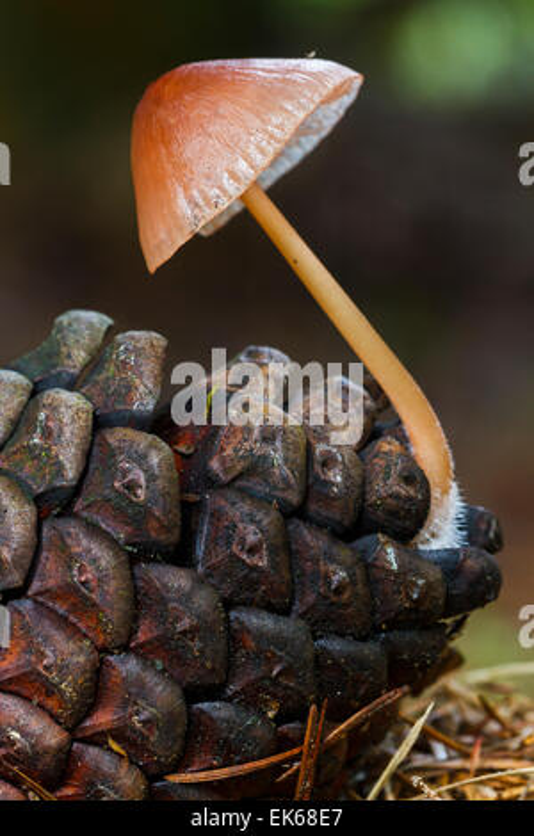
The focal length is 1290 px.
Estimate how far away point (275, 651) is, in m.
0.109
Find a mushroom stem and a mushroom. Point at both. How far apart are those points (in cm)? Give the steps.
Mushroom stem: pixel (369, 354), depth ≈ 12.2 cm
Mushroom: pixel (232, 169), depth ≈ 11.3 cm
Offset across the image ≈ 2.0 cm
Depth offset = 12.2 - 11.3 = 0.9 cm
Distance = √(offset across the image² + depth offset²) = √(2.0² + 0.9²) = 2.2 cm
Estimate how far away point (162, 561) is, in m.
0.109
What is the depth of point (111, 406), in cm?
11.1
